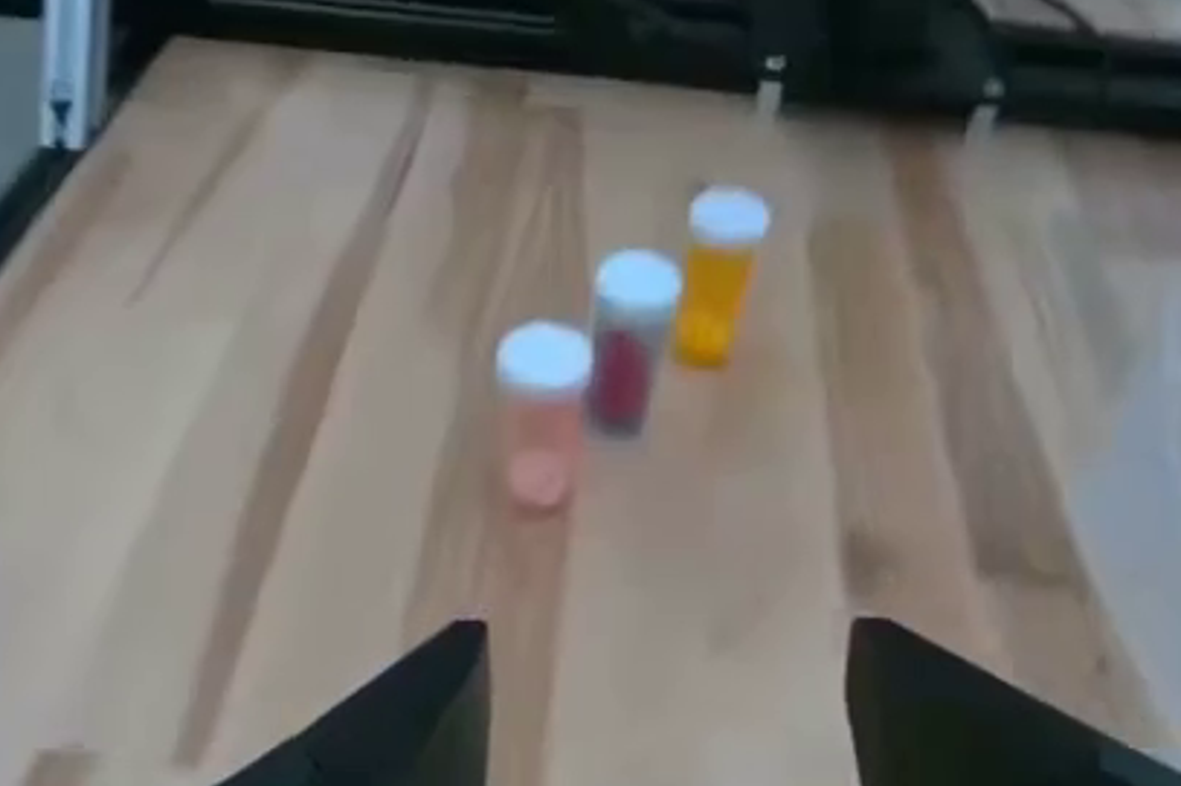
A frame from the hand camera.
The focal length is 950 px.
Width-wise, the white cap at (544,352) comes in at 2.6 cm.
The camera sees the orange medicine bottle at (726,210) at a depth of 31.3 cm.
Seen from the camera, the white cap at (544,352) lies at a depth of 26.4 cm.
